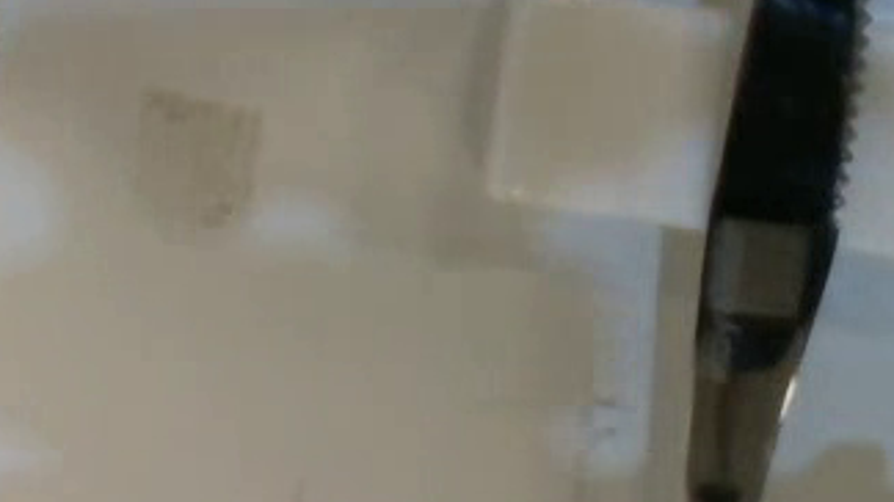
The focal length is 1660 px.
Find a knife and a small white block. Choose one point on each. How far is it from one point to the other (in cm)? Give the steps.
Knife: at (765, 348), depth ≈ 24.7 cm
Small white block: at (597, 142), depth ≈ 24.0 cm
Difference across the image ≈ 4.0 cm
Depth difference = 24.7 - 24.0 = 0.7 cm
Total distance = √(difference across the image² + depth difference²) = √(4.0² + 0.7²) = 4.1 cm
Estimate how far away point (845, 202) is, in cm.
23.5
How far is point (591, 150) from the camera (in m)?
0.240
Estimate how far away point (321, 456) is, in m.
0.269
